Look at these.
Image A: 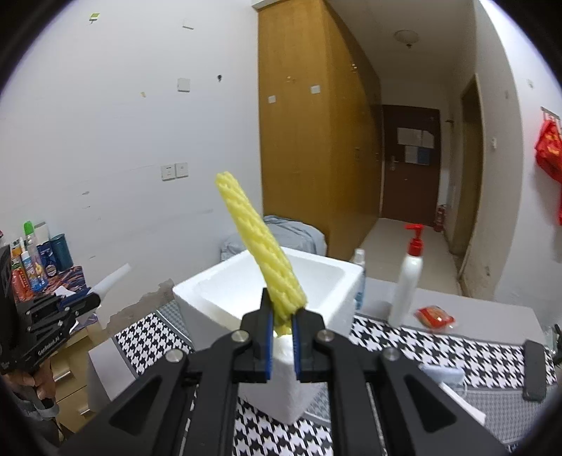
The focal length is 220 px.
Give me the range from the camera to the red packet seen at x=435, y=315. 33.0 cm
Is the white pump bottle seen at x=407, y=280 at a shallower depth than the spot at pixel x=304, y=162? yes
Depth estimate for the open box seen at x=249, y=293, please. 33.2 cm
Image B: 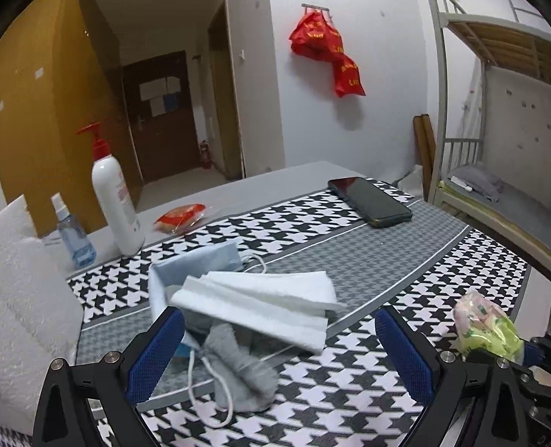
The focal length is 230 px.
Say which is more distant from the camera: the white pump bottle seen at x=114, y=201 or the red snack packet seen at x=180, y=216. the red snack packet
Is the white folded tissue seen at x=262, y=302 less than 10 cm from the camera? no
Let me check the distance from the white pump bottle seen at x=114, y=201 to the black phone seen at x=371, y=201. 37.5 cm
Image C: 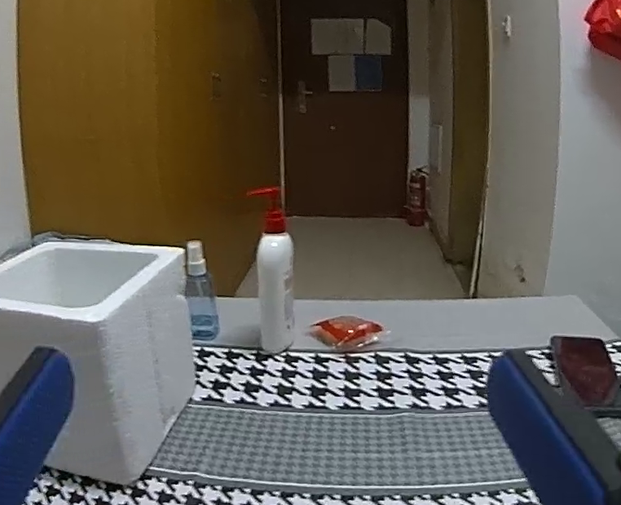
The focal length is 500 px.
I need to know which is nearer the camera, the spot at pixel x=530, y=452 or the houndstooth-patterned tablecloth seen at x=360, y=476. the spot at pixel x=530, y=452
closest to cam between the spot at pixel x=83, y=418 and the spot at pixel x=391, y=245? the spot at pixel x=83, y=418
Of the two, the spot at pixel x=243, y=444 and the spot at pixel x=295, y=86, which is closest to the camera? the spot at pixel x=243, y=444
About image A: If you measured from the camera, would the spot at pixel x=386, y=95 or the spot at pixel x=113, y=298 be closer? the spot at pixel x=113, y=298
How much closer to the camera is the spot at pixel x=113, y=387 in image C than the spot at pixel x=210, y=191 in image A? 96.1 cm
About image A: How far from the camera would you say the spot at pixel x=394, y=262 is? 211.3 cm
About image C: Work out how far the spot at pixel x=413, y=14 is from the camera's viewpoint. 365.2 cm
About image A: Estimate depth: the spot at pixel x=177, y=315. 41.4 cm
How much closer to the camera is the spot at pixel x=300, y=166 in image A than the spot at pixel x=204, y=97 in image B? 146.4 cm
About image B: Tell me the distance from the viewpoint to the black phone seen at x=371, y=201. 33.9 cm
